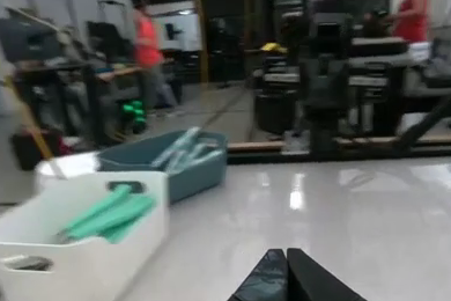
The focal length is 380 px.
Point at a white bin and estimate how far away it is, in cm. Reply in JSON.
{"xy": [90, 272], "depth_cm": 34.9}
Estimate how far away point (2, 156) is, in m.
3.780
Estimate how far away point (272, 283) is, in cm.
8.2
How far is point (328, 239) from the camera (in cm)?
45.8
